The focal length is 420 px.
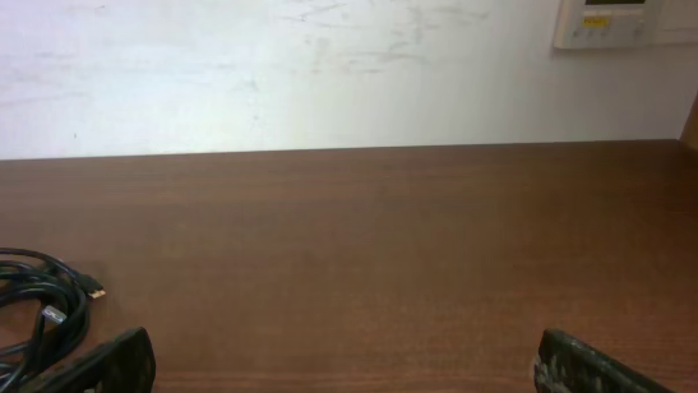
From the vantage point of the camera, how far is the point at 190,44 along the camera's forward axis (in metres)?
0.545

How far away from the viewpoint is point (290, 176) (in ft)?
1.795

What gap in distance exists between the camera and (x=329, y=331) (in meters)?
0.316

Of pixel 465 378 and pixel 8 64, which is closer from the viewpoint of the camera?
pixel 465 378

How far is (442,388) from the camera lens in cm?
27.3

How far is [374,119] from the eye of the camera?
2.005ft

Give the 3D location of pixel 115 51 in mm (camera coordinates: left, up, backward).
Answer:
(310, 192, -543)

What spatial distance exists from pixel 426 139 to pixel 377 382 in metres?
0.423

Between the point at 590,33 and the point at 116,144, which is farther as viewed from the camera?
the point at 116,144

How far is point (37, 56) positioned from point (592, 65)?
0.762 m

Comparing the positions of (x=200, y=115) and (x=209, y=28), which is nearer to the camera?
(x=209, y=28)

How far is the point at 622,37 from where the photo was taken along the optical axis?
561 mm

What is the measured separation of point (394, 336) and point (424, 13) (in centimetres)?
42.2

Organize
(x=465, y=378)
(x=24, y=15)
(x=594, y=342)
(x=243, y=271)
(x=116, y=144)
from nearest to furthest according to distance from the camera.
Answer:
(x=465, y=378)
(x=594, y=342)
(x=243, y=271)
(x=24, y=15)
(x=116, y=144)

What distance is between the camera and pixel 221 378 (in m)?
0.281

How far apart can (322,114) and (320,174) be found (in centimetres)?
10.4

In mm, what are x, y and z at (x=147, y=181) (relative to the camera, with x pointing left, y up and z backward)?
(262, 19, -534)

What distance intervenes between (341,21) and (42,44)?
0.392 meters

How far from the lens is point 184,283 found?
36.4 centimetres

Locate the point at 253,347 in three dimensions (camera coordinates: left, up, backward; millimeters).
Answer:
(70, -111, -303)

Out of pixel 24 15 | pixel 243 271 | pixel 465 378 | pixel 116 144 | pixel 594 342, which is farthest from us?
pixel 116 144

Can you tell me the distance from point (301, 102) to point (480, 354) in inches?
16.43

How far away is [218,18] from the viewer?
532mm
